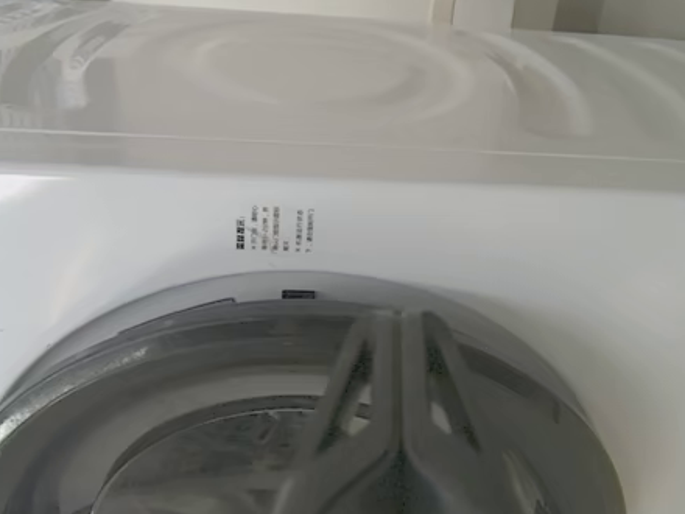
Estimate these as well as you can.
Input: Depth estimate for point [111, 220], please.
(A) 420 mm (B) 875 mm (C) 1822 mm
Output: A
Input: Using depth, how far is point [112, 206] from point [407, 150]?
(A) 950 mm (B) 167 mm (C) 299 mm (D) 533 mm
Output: B
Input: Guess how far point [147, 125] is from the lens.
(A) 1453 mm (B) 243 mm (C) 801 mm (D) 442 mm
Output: D
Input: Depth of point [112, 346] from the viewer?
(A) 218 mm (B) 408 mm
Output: B
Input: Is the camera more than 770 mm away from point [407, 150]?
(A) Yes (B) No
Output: B
